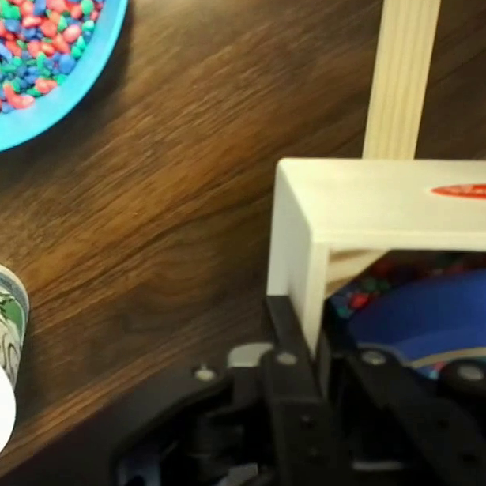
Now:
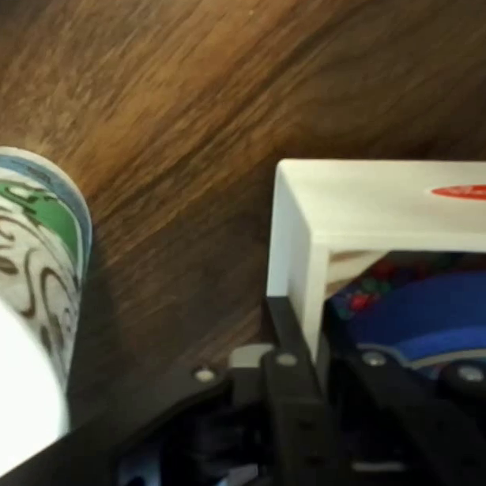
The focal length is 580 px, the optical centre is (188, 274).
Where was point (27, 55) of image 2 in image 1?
[9, 214]
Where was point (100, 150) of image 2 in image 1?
[42, 269]
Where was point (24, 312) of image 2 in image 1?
[3, 367]
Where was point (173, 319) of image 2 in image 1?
[69, 371]
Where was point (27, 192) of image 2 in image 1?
[1, 298]
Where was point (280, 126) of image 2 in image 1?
[146, 272]
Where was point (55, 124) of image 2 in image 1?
[18, 251]
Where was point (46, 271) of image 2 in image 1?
[10, 345]
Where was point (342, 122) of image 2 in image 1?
[180, 275]
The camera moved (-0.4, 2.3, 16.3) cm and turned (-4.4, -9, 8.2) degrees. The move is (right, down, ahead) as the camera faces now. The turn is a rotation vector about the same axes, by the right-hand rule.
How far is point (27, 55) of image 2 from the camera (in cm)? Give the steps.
Same point in image 1: (9, 214)
Lens distortion: small
With the camera's turn undone = (9, 214) rotated by (4.4, 9, -8.2) degrees = (94, 191)
Shift in y = 191 - 55 = 136 px
Pixels from centre = 191 - 274 = -83 px
Depth = (focal length * move down - pixels from centre * move ahead) / shift = (580 * 2.3 - (-83) * 16.3) / 136 = (1334 - (-1352.9)) / 136 = 2686.9 / 136 = 19.8 cm
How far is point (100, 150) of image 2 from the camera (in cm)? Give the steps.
Same point in image 1: (42, 269)
Lens distortion: small
With the camera's turn undone = (42, 269) rotated by (4.4, 9, -8.2) degrees = (133, 239)
Shift in y = 239 - 150 = 89 px
Pixels from centre = 239 - 274 = -35 px
Depth = (focal length * move down - pixels from centre * move ahead) / shift = (580 * 2.3 - (-35) * 16.3) / 89 = (1334 - (-570.5)) / 89 = 1904.5 / 89 = 21.4 cm
